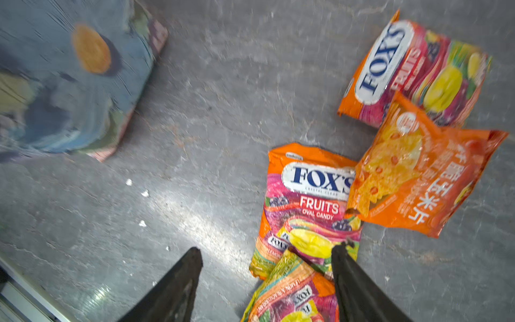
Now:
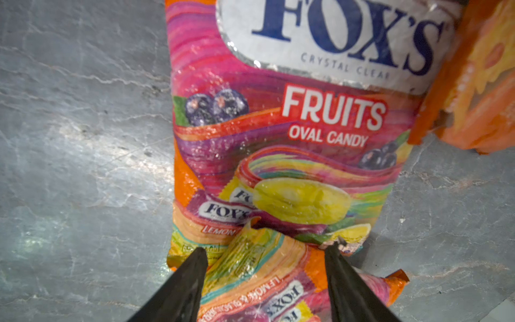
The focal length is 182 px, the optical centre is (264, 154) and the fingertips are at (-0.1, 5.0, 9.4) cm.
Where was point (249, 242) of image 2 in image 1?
[286, 257]
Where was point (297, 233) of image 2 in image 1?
[310, 263]
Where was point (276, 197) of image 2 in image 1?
[298, 238]
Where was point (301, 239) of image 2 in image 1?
[313, 268]
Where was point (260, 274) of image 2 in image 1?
[291, 275]
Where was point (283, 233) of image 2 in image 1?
[303, 261]
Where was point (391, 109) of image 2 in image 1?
[341, 206]
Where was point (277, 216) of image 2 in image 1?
[300, 250]
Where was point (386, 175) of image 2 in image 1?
[347, 234]
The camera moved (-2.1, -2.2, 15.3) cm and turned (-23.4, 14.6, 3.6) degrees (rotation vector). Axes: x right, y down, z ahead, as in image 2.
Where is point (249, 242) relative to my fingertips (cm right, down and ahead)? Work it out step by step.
Match in image 1: (286, 257)
Lens distortion: small, but non-square pixels can throw off triangulation
Depth ≈ 9.5 cm
Right of the camera ≈ -0.7 cm
Down from the camera ≈ 4.3 cm
From the fingertips = (right, down, depth) - fingertips = (-0.7, 4.3, 9.5) - (-0.1, 5.0, 9.4) = (-0.6, -0.7, 0.1) cm
Between the fingers? yes
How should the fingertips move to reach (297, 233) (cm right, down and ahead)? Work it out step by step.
Match in image 1: (310, 263)
Lens distortion: small, but non-square pixels can throw off triangulation
Depth ≈ 10.7 cm
Right of the camera ≈ 1.9 cm
Down from the camera ≈ 4.4 cm
From the fingertips = (right, down, depth) - fingertips = (1.9, 4.4, 10.7) - (-0.1, 5.0, 9.4) = (2.0, -0.6, 1.3) cm
Between the fingers? maybe
